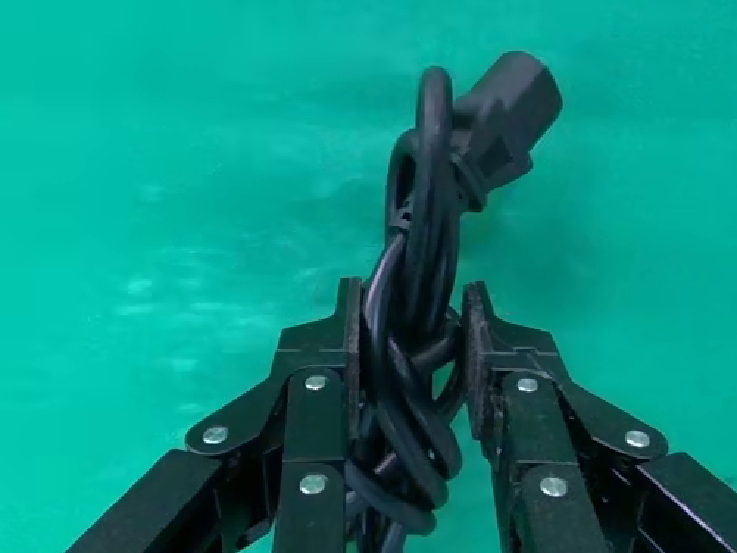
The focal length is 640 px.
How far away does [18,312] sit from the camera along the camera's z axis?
232 mm

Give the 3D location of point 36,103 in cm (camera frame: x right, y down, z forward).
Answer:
(-11.7, -6.1, 22.7)

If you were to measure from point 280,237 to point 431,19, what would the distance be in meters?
0.089

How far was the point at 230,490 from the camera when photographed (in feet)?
0.342

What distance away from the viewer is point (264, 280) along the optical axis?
22.3 cm

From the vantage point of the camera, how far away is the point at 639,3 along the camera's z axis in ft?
0.687

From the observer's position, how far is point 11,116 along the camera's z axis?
228mm

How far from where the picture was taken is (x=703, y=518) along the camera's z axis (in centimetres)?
9.1

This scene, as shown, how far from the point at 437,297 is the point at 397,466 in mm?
42

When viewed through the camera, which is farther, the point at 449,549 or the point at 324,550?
the point at 449,549

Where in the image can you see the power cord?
(422, 233)

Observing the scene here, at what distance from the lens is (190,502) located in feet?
0.308

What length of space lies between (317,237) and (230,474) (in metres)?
0.126

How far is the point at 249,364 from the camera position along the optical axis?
0.739 feet

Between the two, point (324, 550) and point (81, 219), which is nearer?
point (324, 550)

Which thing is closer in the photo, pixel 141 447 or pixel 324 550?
pixel 324 550

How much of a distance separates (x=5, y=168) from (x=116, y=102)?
0.048 m

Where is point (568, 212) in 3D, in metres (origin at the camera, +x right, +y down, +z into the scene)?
(0.067, -0.021, 0.214)
